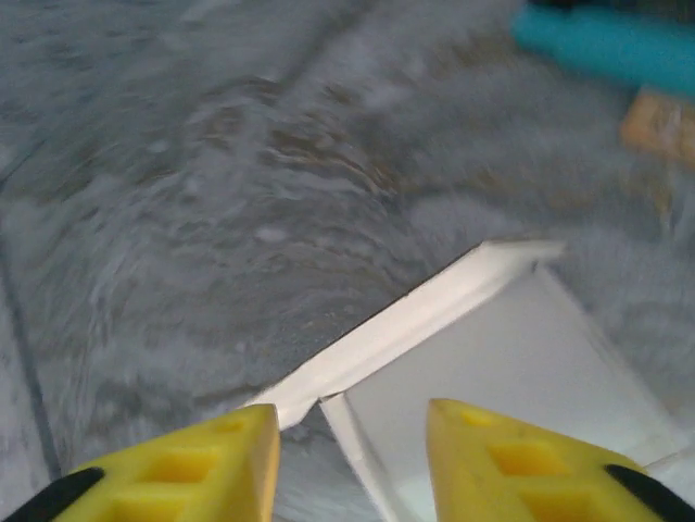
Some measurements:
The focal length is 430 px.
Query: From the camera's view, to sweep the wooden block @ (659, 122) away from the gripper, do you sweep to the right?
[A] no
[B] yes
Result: B
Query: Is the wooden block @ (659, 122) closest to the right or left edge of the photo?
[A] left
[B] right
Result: B
